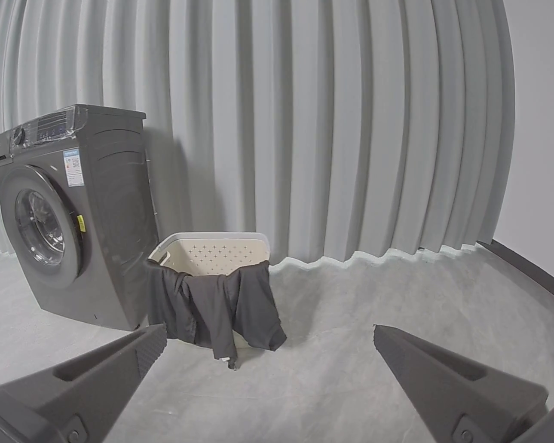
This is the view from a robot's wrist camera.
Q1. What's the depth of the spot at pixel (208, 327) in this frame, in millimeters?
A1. About 601 mm.

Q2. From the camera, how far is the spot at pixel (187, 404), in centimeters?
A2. About 52.3 cm.

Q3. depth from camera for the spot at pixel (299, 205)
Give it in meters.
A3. About 1.187 m.

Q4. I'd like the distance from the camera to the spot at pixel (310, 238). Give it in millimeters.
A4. About 1216 mm.

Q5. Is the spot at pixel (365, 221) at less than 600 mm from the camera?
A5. Nope.

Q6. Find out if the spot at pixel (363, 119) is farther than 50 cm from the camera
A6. Yep.

